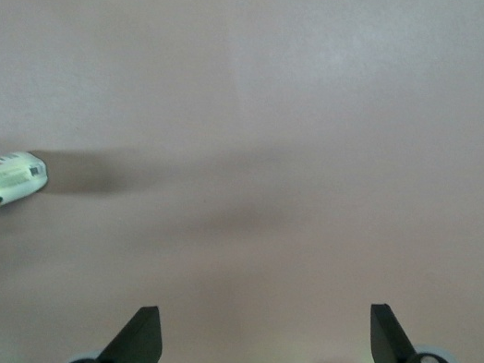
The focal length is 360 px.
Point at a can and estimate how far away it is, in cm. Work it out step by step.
Location: (18, 177)
Edge pixels: (11, 153), (21, 198)
Size in the image = √((21 - 11)² + (198 - 153)²) = 46 px
True size ≈ 7.3 cm
Distance from the camera = focal length × true size / size in the image = 360 × 7.3 / 46 = 57.1 cm
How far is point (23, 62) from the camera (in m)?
0.581
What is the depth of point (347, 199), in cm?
62.7
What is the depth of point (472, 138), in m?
0.597
